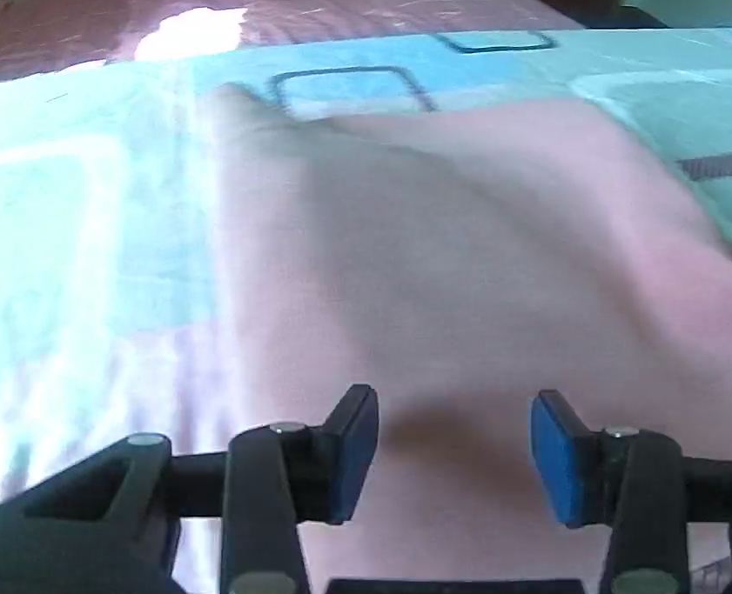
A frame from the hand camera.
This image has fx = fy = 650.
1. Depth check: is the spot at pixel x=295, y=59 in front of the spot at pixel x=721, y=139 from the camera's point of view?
No
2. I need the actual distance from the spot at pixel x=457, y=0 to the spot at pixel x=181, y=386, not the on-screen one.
~133.2 centimeters
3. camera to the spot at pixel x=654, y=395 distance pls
~17.2 centimeters
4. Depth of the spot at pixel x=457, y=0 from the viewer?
~134.1 centimeters
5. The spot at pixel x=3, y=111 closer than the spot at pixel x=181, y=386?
No
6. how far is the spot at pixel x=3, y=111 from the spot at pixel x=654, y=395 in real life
~46.7 centimeters
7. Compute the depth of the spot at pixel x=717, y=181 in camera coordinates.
~36.2 centimeters
